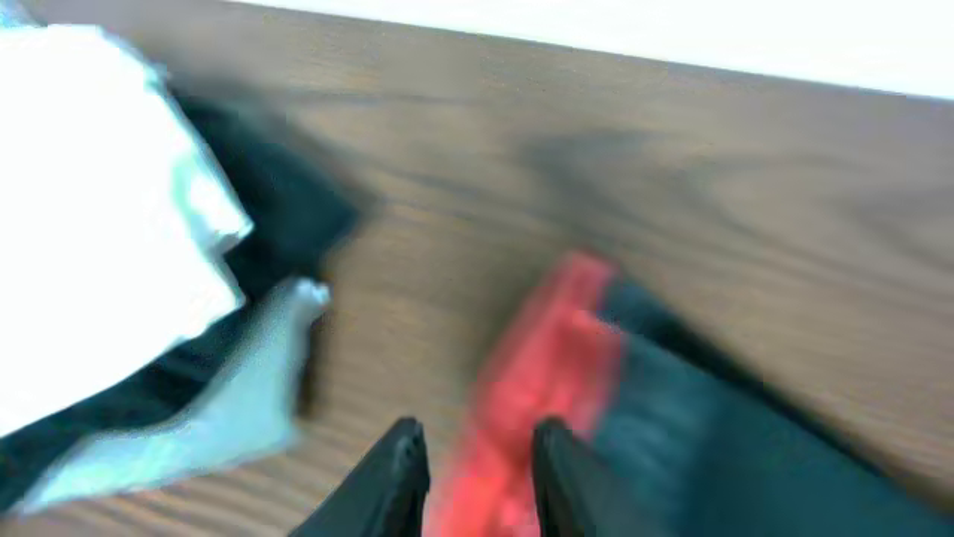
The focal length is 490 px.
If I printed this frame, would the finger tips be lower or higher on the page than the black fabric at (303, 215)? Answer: Lower.
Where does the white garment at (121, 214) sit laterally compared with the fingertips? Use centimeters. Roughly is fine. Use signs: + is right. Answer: -13
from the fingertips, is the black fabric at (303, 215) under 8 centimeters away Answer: No.
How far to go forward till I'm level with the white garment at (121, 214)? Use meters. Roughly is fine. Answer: 0.10
